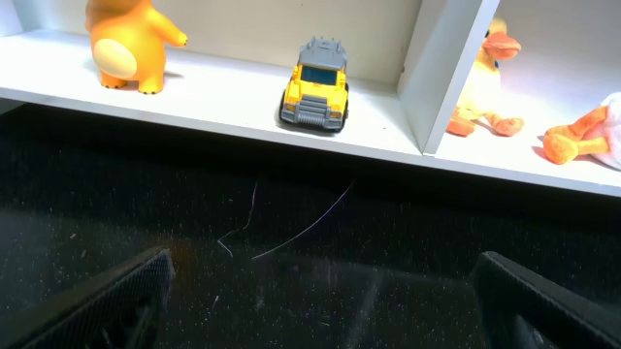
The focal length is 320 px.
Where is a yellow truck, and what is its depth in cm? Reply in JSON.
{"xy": [315, 96], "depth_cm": 26.8}
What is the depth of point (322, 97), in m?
0.268
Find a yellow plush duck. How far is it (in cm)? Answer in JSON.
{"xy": [479, 97], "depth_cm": 33.3}
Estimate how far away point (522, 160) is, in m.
0.299
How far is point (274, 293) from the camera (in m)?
0.260
